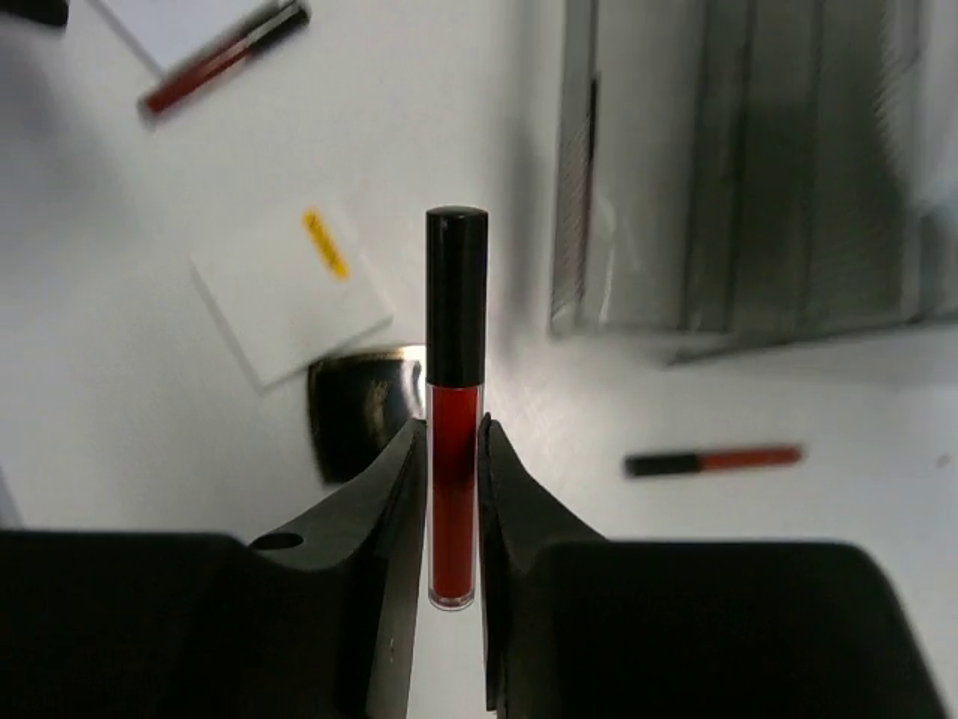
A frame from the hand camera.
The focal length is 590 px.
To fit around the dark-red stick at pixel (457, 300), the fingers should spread 1.2 cm.
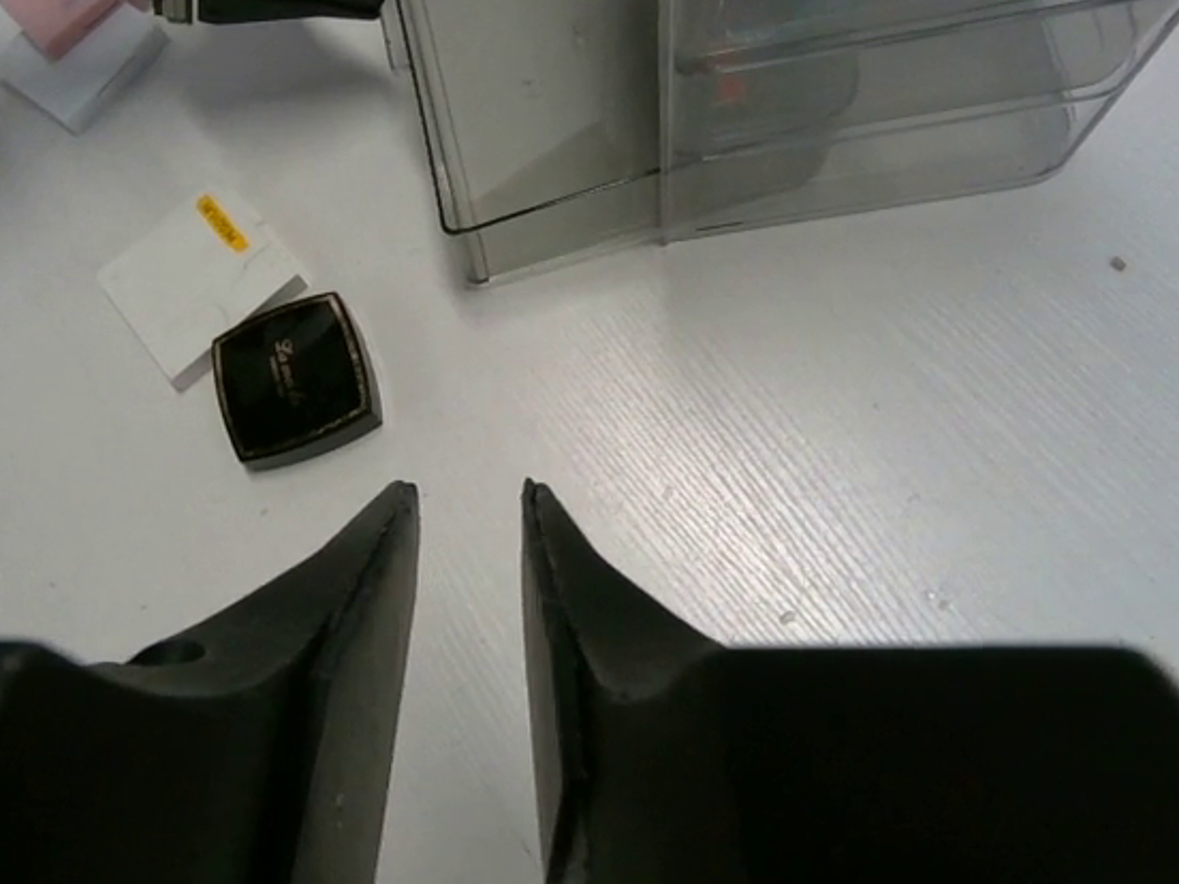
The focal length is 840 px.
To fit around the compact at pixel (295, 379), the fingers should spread 6.9 cm.
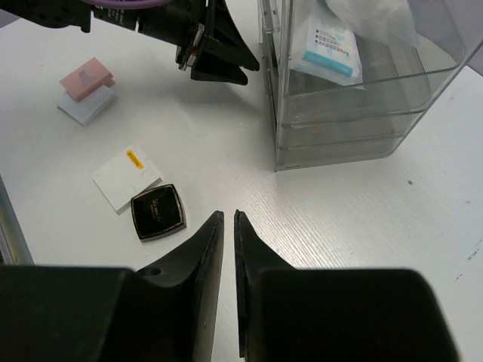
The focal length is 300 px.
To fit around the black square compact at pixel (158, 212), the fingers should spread 6.8 cm.
